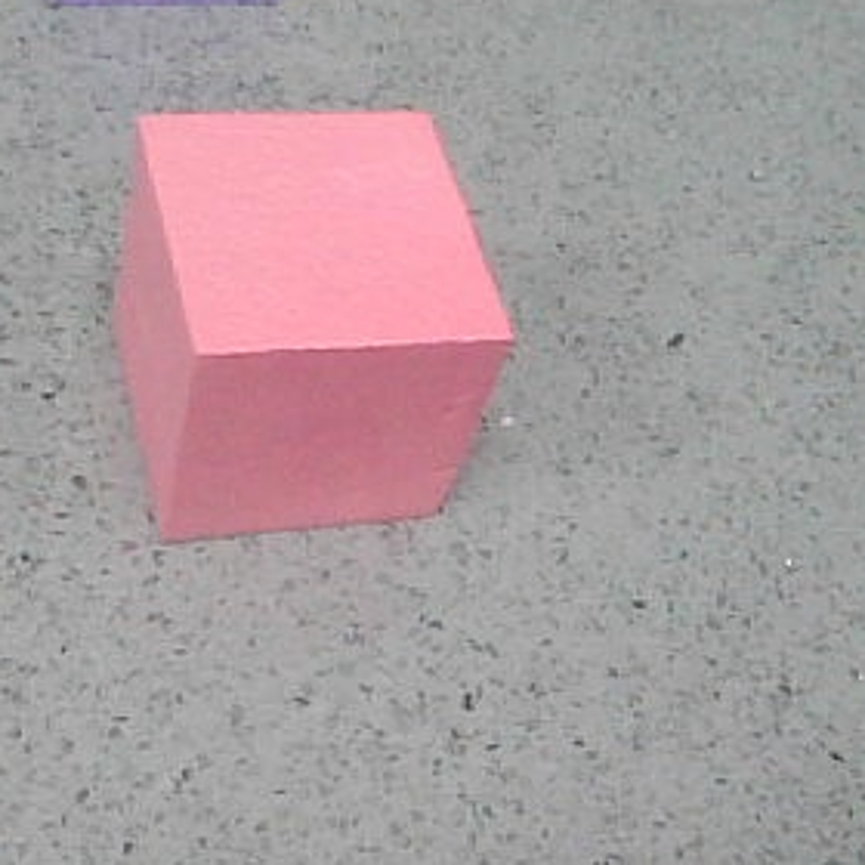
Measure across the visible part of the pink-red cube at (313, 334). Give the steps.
True size ≈ 8.0 cm
Edges: (293, 115), (331, 525)
Apparent size = sqrt((331 - 293)^2 + (525 - 115)^2) = 412 px
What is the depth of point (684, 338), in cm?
36.3
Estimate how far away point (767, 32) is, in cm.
44.0
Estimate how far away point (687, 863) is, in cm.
28.5
